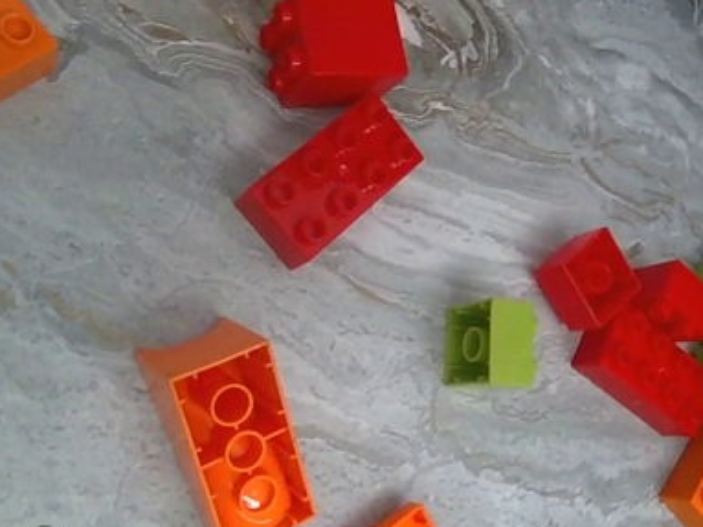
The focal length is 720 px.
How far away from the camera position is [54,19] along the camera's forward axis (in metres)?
0.245

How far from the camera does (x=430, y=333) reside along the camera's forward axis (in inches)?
11.06

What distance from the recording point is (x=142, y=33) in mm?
256

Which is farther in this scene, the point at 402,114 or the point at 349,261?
the point at 402,114

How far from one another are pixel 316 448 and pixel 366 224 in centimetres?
8.6

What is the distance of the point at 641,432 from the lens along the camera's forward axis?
316 millimetres

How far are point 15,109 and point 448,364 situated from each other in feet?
0.569

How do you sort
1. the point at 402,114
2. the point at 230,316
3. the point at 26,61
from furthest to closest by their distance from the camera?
the point at 402,114
the point at 230,316
the point at 26,61

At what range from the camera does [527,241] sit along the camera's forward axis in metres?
0.309

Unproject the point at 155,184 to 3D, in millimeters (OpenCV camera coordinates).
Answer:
(-65, -26, 248)

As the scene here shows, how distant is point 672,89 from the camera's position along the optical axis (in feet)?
1.197

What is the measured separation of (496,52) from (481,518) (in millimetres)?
199

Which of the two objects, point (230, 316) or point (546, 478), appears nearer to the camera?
point (230, 316)

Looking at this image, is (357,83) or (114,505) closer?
(114,505)

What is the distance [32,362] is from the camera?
0.732 ft

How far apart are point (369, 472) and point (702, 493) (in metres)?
0.155

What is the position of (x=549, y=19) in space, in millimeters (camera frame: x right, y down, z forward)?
(93, -114, 337)

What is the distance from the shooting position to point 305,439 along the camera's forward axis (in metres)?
0.253

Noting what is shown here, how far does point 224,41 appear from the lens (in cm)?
26.8

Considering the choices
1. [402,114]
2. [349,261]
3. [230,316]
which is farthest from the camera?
[402,114]

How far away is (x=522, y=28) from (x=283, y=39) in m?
0.127

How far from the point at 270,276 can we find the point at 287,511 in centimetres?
8.1

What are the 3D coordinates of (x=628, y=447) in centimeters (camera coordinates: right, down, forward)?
(12.5, 8.3, 31.2)
